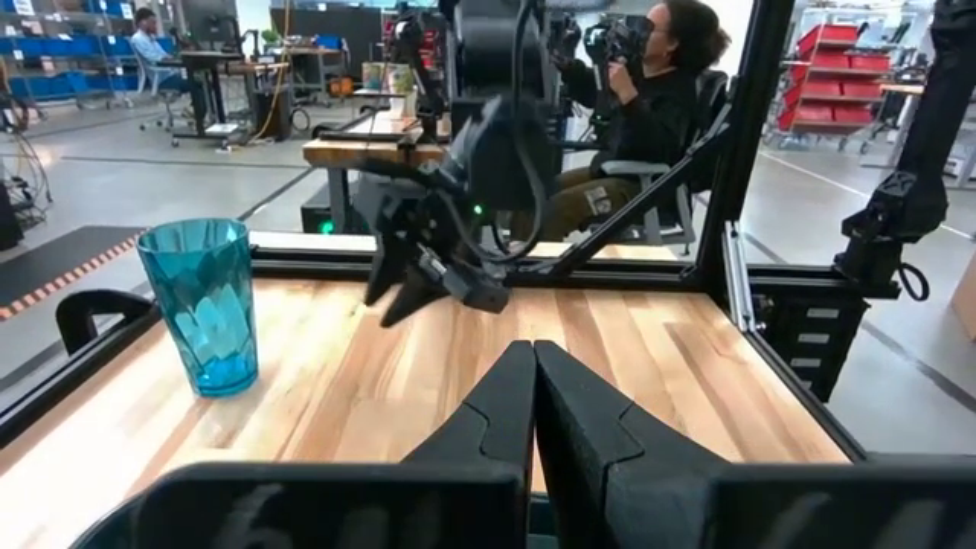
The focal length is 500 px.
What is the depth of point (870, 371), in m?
2.211
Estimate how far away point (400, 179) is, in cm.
40.1
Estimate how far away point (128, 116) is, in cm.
593.4
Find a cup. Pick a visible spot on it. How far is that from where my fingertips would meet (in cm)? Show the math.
Where the fingertips would meet: pixel (537, 365), depth ≈ 11.0 cm
Cup: pixel (202, 258), depth ≈ 42.6 cm
Forward = object depth − fingertip depth = 42.6 − 11.0 = 31.6 cm
Right of the fingertips ≈ -26.2 cm
Down from the fingertips ≈ -3.7 cm
Total distance = √(forward² + right² + down²) = √(31.6² + (-26.2)² + (-3.7)²) = 41.2 cm
